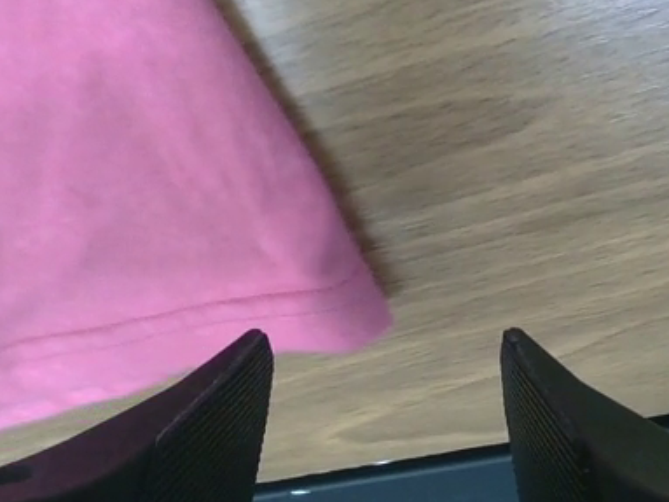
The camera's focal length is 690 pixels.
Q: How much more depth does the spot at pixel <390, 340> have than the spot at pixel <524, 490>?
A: about 7 cm
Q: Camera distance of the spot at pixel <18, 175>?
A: about 17 cm
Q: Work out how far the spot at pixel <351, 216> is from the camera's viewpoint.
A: about 17 cm
